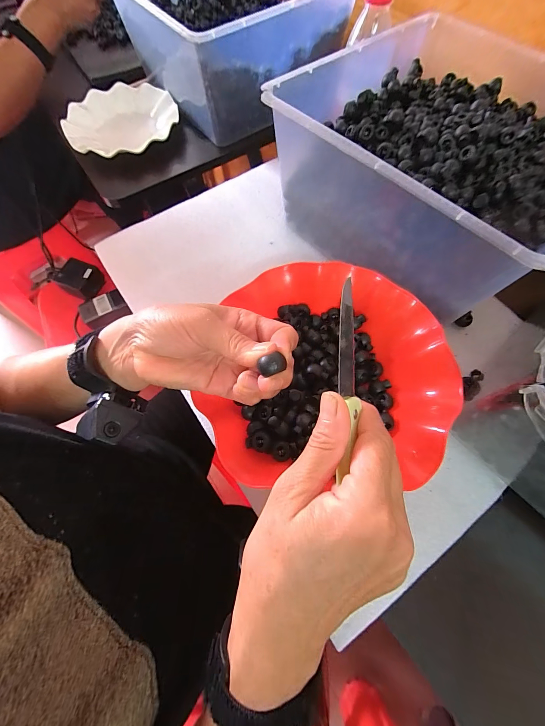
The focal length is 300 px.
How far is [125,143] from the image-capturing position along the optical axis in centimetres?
48.1

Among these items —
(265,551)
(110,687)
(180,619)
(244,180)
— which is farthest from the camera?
(244,180)

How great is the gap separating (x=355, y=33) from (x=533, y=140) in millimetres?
259

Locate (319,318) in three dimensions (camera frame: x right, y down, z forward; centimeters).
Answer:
(5.1, -4.8, 32.5)

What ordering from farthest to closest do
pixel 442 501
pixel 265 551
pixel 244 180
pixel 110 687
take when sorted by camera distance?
1. pixel 244 180
2. pixel 442 501
3. pixel 110 687
4. pixel 265 551

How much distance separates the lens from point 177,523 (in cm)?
38.8

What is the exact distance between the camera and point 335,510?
0.139m

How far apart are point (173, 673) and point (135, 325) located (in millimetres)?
346

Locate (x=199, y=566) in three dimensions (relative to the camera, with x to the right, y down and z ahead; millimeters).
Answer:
(-90, 252, 363)

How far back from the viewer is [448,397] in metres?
0.250

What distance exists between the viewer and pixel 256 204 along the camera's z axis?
433 mm

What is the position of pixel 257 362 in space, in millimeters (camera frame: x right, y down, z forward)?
(-10, 0, 186)

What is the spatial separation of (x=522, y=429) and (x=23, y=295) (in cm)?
111.5

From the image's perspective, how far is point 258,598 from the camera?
0.142 meters

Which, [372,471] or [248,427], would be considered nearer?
[372,471]

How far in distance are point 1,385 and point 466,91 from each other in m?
0.610

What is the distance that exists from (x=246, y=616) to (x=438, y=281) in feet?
1.002

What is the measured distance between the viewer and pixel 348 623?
238 mm

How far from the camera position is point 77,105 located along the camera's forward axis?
1.650 feet

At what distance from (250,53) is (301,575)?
59.6 cm

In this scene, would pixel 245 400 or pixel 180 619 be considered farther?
pixel 180 619

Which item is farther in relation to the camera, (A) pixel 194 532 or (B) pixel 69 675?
(A) pixel 194 532

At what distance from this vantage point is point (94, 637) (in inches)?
7.19
